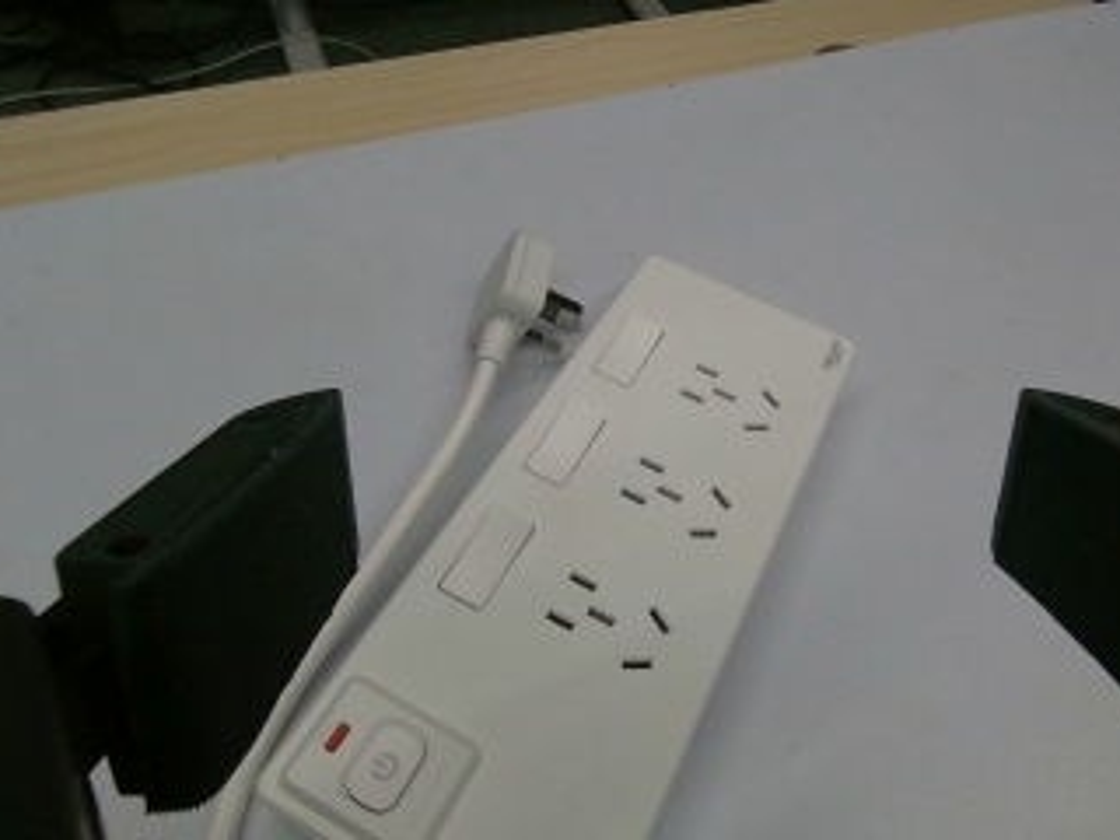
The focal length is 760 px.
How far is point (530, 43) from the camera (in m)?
0.45
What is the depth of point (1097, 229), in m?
0.37
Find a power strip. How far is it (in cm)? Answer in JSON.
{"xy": [498, 722], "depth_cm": 18.6}
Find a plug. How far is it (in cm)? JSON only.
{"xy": [519, 313], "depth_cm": 26.1}
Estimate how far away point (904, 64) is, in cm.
43.8
